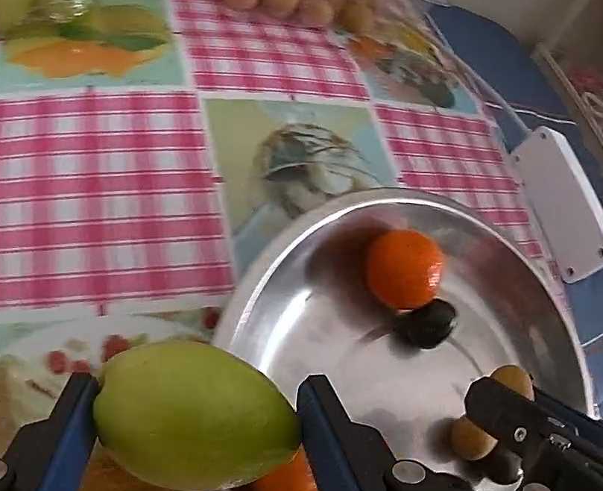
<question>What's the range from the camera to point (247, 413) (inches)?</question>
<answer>About 4.0 in</answer>
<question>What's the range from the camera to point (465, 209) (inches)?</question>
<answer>About 9.9 in</answer>
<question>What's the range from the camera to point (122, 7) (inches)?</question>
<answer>About 11.0 in</answer>
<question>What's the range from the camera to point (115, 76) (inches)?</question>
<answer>About 9.4 in</answer>
